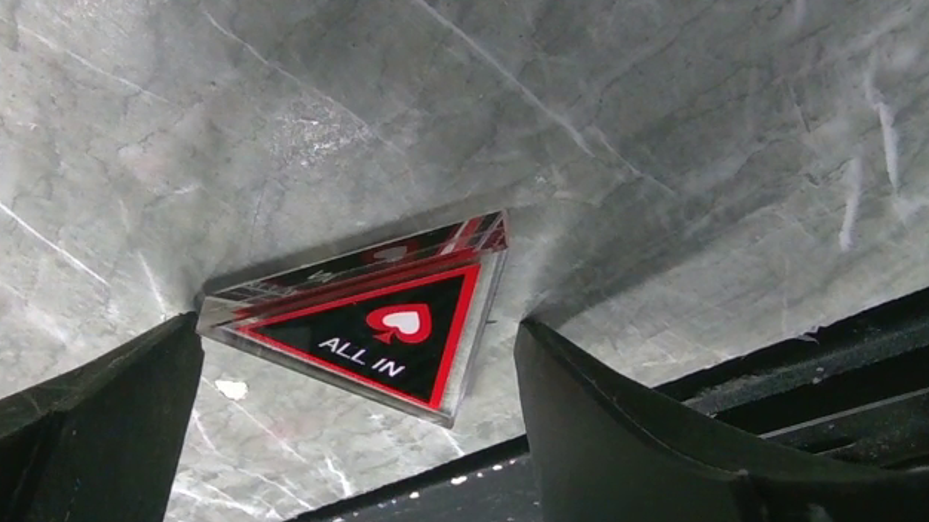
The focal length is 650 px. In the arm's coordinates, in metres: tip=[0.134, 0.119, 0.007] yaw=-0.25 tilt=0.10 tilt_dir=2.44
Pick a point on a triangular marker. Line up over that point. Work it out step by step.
Triangular marker: at (380, 335)
Spot straight below the gripper: (356, 328)
Offset right in the image ≈ 0.007 m
Offset up in the image ≈ 0.005 m
Image right, in the arm's axes = (cos(yaw), sin(yaw)) = (cos(-0.25), sin(-0.25)) = (0.969, -0.247)
Image up, in the arm's axes = (-sin(yaw), cos(yaw)) = (0.247, 0.969)
Move = offset right × image right + offset up × image up = 0.007 × (0.969, -0.247) + 0.005 × (0.247, 0.969) = (0.008, 0.003) m
New position = tip + move = (0.134, 0.119) + (0.008, 0.003) = (0.142, 0.122) m
Length of the move = √(0.008² + 0.003²) = 0.009 m
Lined up before the move (within 0.02 m)? 0.009 < 0.02, so yes
